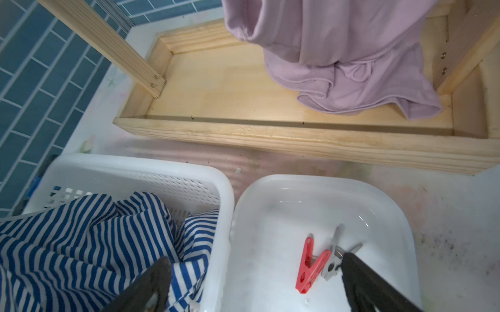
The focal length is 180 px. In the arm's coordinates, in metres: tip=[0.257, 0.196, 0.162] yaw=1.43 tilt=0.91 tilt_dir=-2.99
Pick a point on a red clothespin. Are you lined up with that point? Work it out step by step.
Red clothespin: at (310, 270)
Where the gripper would land, going straight down: (293, 250)
Offset right in the picture ≈ 0.019 m
Offset up in the picture ≈ -0.018 m
Picture right, in the arm's axes = (cos(yaw), sin(yaw)) = (cos(1.43), sin(1.43)) = (0.140, 0.990)
Picture up, in the arm's axes = (-sin(yaw), cos(yaw)) = (-0.990, 0.140)
Move = offset right × picture right + offset up × picture up = 0.019 × (0.140, 0.990) + (-0.018) × (-0.990, 0.140) = (0.020, 0.016) m
Goal = tip + move = (0.257, 0.196) + (0.020, 0.016) = (0.277, 0.212) m
Length of the move = √(0.020² + 0.016²) = 0.026 m
Lined up (within 0.02 m)? 0.026 ≥ 0.02, so no
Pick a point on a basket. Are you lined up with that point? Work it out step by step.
Basket: at (193, 189)
Where the gripper would land, going straight down: (293, 250)
Offset right in the picture ≈ -0.110 m
Offset up in the picture ≈ 0.066 m
Picture right, in the arm's axes = (cos(yaw), sin(yaw)) = (cos(1.43), sin(1.43)) = (0.140, 0.990)
Picture up, in the arm's axes = (-sin(yaw), cos(yaw)) = (-0.990, 0.140)
Move = offset right × picture right + offset up × picture up = -0.110 × (0.140, 0.990) + 0.066 × (-0.990, 0.140) = (-0.081, -0.100) m
Goal = tip + move = (0.257, 0.196) + (-0.081, -0.100) = (0.176, 0.096) m
Length of the move = √((-0.081)² + (-0.100)²) = 0.129 m
Lined up (within 0.02 m)? 0.129 ≥ 0.02, so no
